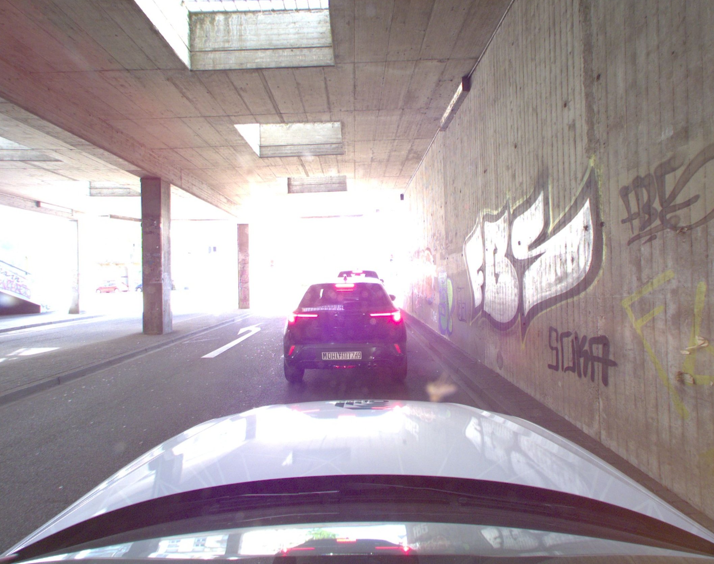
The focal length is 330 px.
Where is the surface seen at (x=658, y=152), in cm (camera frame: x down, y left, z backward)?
(-86, -203, -220)

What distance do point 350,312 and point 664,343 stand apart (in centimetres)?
306

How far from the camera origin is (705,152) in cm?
190

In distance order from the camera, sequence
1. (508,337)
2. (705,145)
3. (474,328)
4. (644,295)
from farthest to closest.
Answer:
(474,328) → (508,337) → (644,295) → (705,145)

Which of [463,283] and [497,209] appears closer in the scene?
[497,209]

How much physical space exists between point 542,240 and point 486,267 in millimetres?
1537

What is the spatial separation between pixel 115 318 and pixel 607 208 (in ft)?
57.3

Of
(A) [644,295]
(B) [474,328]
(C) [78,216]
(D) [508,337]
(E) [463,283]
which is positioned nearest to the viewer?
(A) [644,295]

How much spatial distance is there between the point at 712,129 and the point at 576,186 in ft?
3.72

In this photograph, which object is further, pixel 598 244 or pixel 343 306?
pixel 343 306

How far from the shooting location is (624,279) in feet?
8.26

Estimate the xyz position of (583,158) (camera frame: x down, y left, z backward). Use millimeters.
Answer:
(-1093, -2024, -2900)

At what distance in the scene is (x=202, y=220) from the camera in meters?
17.6

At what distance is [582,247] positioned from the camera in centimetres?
295

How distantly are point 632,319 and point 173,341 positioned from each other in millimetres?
8594

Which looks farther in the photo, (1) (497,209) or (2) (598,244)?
(1) (497,209)

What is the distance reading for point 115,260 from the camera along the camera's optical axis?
47800 mm

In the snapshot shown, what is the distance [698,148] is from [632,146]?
0.51 meters

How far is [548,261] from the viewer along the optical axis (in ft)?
11.4

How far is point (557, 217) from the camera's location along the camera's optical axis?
3.28 metres

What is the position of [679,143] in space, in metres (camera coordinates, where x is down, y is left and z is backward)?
(-0.86, -2.02, -2.04)

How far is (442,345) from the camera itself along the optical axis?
675 centimetres

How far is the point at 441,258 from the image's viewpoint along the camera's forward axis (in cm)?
771
